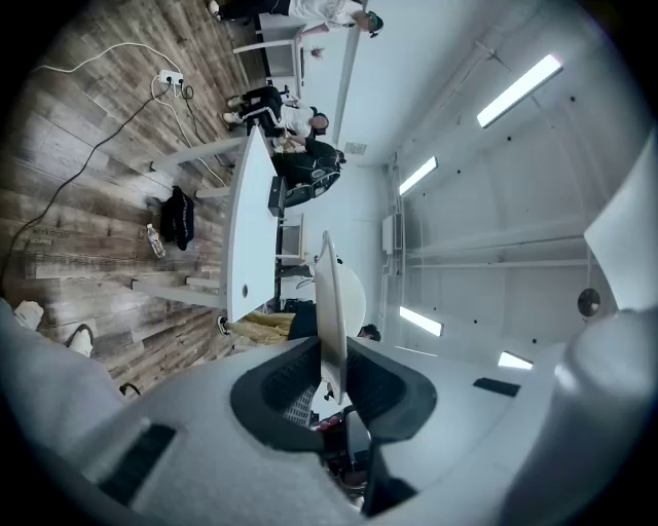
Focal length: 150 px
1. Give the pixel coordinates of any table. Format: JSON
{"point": [247, 226]}
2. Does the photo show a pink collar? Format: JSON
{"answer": false}
